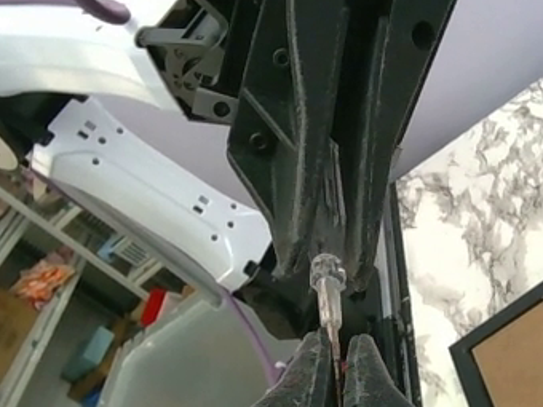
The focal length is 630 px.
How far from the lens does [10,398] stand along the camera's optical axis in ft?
7.00

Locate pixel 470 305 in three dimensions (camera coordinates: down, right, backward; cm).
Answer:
(9.0, 17.5, -53.1)

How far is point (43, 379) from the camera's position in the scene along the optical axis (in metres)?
2.44

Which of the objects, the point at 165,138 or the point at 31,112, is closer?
the point at 31,112

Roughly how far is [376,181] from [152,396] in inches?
31.10

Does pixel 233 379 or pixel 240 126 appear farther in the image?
pixel 233 379

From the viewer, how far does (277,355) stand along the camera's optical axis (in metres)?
0.70

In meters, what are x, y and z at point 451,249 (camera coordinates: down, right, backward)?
(0.045, 0.178, -0.605)

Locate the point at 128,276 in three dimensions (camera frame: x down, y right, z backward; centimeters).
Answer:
(30.9, -58.1, -269.2)

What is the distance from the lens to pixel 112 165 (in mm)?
518

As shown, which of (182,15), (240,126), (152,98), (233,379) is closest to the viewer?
(240,126)

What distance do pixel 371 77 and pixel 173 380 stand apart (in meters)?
0.76

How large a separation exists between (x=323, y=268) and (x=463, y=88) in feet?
2.13

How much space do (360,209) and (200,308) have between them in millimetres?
816

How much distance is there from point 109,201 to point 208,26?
230mm

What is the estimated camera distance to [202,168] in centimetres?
87.0

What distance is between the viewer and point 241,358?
2.507ft

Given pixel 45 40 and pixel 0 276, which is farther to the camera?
pixel 0 276

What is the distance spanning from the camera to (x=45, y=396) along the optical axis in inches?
94.56

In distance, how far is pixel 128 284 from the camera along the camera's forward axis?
2693 mm

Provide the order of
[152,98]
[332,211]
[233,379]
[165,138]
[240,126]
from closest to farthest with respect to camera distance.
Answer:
[332,211], [240,126], [152,98], [233,379], [165,138]

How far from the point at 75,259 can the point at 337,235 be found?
266.0 centimetres

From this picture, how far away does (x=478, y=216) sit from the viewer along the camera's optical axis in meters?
0.61
